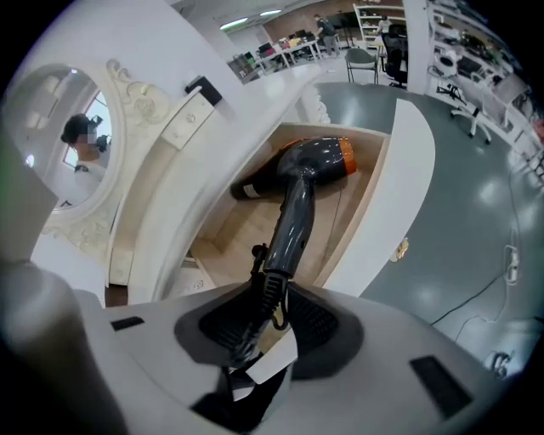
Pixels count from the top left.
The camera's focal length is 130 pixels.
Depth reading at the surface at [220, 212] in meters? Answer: Around 0.296 metres
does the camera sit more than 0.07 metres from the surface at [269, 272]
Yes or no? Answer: Yes
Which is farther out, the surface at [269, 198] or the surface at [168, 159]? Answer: The surface at [168, 159]
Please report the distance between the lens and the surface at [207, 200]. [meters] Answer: Around 0.162 metres
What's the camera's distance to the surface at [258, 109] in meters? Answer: Around 0.169 metres
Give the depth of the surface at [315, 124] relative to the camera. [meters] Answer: Around 0.177 metres
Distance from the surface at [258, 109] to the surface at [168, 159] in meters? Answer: Around 0.361 metres
